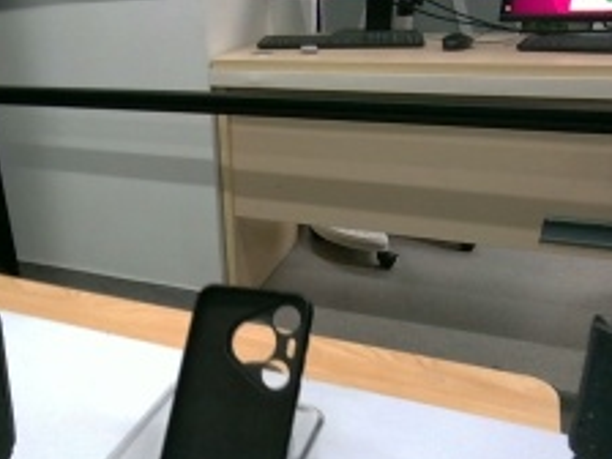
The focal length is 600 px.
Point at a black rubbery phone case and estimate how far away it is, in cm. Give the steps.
Position in the image: (230, 413)
Edge pixels: (173, 411), (288, 437)
Size in pixels = sqrt((288 - 173)**2 + (437 - 411)**2) = 118 px
Actual size ~ 7.4 cm
Distance = focal length * actual size / size in pixels = 600 * 7.4 / 118 = 37.6 cm
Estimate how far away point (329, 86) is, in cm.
136.4
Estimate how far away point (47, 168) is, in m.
1.844
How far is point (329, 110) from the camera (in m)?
1.113
